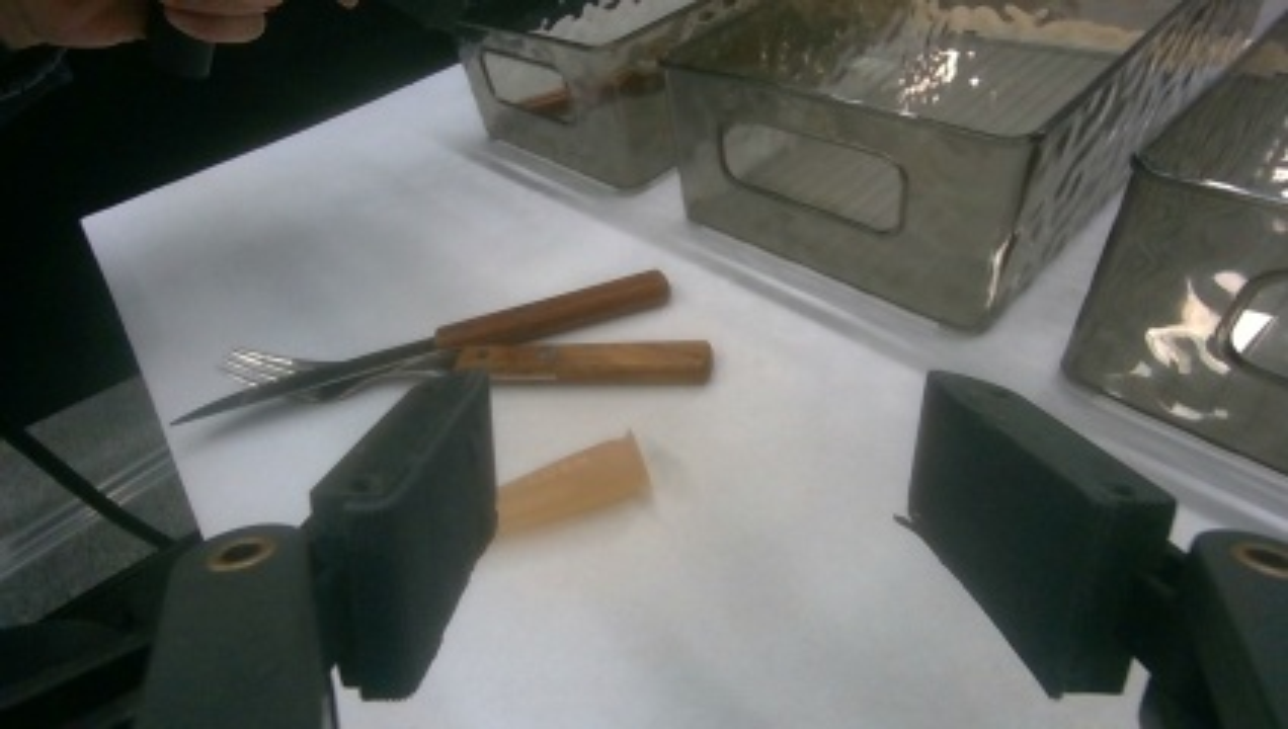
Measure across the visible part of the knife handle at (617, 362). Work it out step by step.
True size ≈ 9.8 cm
Endpoints: (457, 362), (712, 362)
Apparent size = 712 − 457 = 255 px
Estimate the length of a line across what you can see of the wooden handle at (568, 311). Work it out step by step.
True size ≈ 9.4 cm
Endpoints: (443, 345), (666, 285)
Apparent size = √((666 − 443)² + (345 − 285)²) = 231 px
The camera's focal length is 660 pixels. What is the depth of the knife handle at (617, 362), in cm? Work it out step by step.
Distance from the camera = focal length × true size / apparent size = 660 × 9.8 / 255 = 25.4 cm
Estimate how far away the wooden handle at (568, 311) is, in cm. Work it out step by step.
Distance from the camera = focal length × true size / apparent size = 660 × 9.4 / 231 = 26.9 cm
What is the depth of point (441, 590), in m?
0.077
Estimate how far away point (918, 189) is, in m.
0.214
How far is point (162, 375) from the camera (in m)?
0.302
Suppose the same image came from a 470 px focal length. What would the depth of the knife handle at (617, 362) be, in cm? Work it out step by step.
Distance from the camera = focal length × true size / apparent size = 470 × 9.8 / 255 = 18.1 cm
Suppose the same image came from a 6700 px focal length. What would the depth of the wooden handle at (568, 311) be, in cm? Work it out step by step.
Distance from the camera = focal length × true size / apparent size = 6700 × 9.4 / 231 = 272.6 cm
